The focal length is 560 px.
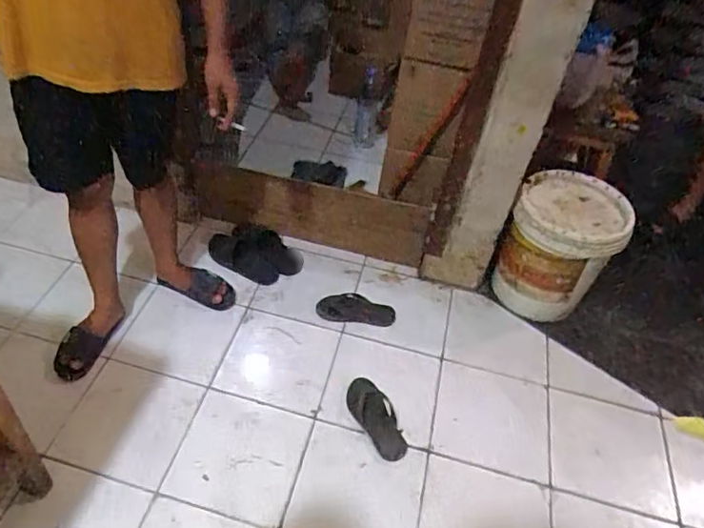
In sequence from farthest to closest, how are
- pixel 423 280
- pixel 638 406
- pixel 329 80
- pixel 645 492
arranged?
pixel 329 80 → pixel 423 280 → pixel 638 406 → pixel 645 492

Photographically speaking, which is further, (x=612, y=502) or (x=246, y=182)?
(x=246, y=182)

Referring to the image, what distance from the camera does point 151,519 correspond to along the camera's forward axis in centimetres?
121.3

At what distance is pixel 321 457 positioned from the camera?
53.24 inches

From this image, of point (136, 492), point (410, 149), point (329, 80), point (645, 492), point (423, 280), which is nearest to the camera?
point (136, 492)

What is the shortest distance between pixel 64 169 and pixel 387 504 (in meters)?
1.051

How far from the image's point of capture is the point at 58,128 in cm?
111.7

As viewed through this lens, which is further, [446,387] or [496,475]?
[446,387]

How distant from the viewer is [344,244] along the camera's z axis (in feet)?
6.036

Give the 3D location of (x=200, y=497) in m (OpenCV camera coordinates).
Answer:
(-0.349, 0.538, 1.263)

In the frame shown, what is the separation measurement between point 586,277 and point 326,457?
888mm

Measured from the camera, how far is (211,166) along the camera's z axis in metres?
1.678

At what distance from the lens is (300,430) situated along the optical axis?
4.614 ft

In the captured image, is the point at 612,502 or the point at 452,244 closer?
the point at 612,502

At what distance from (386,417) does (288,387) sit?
0.273 meters

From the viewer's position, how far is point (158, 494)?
1255 mm

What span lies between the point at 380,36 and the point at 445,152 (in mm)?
644

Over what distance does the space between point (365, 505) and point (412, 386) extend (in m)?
0.369

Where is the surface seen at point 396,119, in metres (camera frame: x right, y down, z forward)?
(0.153, -0.502, 1.960)

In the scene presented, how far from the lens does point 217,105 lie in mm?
1085

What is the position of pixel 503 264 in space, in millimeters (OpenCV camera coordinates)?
(443, 1, 1682)

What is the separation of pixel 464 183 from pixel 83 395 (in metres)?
1.175

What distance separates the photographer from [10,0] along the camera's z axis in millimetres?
971
